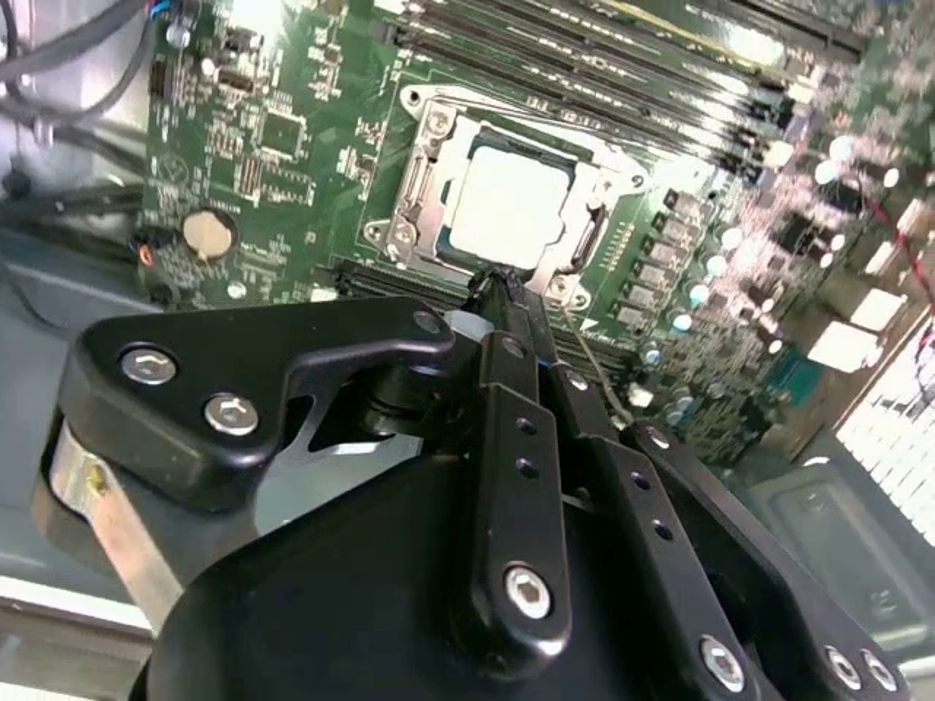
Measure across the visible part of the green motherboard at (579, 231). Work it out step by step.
Real span ~ 29.7 cm
Endpoints: (173, 231), (878, 231)
Span in the image = 878 - 173 = 705 px
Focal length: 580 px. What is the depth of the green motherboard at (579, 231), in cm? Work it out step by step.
Distance from the camera = focal length * real span / span in the image = 580 * 29.7 / 705 = 24.4 cm
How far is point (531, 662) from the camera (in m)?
0.060
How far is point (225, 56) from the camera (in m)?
0.212
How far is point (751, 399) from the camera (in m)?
0.281
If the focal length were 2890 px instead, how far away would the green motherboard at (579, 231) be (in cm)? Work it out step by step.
Distance from the camera = focal length * real span / span in the image = 2890 * 29.7 / 705 = 121.7 cm
